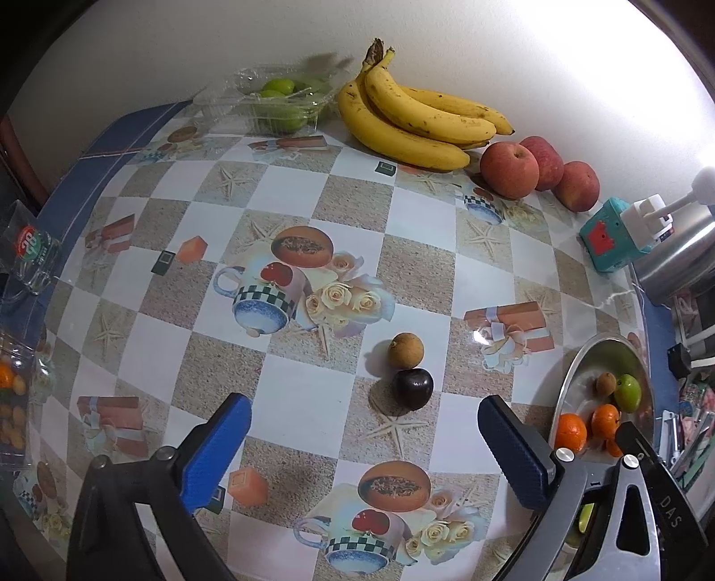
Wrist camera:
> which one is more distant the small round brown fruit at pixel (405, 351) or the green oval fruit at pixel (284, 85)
Probably the green oval fruit.
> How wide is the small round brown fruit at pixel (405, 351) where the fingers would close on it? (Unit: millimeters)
roughly 25 mm
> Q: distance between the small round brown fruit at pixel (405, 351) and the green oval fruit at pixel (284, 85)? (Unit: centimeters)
They're about 39.4 cm apart.
